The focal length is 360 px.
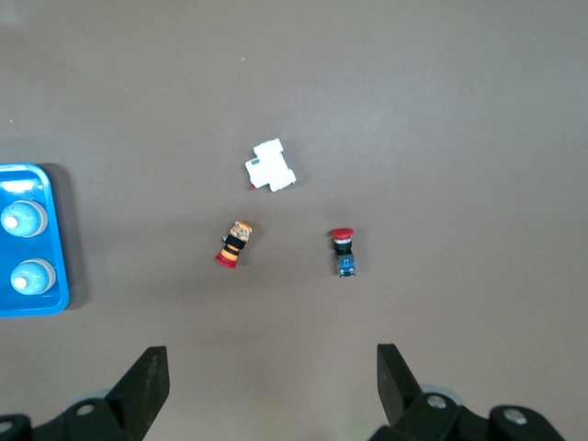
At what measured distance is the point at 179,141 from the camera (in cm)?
60.0

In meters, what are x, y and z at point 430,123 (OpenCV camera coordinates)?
(0.225, -0.165, 0.594)

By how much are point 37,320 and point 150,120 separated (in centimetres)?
43.0

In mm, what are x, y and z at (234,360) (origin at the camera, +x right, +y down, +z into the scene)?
(-116, 261, 668)

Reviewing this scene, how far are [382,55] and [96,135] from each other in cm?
49.6

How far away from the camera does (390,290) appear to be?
0.644 m

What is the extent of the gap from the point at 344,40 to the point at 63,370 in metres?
0.787

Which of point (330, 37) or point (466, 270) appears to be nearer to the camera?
point (330, 37)

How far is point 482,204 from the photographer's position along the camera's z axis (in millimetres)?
616

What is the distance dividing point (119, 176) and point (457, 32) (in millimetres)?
611

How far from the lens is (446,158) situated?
0.604 meters

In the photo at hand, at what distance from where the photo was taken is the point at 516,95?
1.921ft

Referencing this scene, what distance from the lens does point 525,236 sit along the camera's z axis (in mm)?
626

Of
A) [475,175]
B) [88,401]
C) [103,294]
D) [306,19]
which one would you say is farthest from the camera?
[103,294]

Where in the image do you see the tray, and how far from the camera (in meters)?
(56,230), 0.600 meters

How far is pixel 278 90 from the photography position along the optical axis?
587mm

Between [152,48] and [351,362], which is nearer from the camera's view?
[152,48]

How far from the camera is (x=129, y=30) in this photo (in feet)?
1.876
